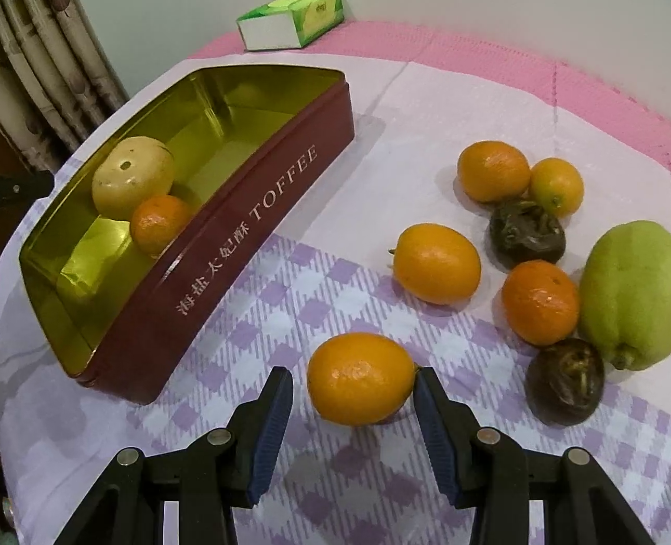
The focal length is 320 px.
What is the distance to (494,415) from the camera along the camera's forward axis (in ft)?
0.38

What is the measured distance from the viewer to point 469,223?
166 millimetres

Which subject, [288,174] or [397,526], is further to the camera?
[288,174]

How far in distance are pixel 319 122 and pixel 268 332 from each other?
122mm

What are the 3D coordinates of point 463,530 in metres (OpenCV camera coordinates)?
(0.052, 0.106, 0.092)

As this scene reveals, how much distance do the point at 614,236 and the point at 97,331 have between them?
0.29 m

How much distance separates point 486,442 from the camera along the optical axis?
0.207ft

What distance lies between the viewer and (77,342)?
0.16m

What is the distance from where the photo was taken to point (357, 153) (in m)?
0.21

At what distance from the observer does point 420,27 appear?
1.114 ft

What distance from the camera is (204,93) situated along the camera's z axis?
0.26m

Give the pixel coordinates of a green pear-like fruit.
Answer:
[637, 289]

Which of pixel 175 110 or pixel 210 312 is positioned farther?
pixel 175 110

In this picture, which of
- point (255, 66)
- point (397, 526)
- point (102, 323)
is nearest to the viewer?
point (397, 526)

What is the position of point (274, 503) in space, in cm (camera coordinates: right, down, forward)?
(-2.8, 9.8, 10.9)

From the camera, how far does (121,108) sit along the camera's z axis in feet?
1.22

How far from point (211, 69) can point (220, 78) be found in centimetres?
1.4

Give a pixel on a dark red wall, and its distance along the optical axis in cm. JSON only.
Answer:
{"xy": [250, 211], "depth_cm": 15.9}

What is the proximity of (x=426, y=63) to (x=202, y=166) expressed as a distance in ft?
0.81
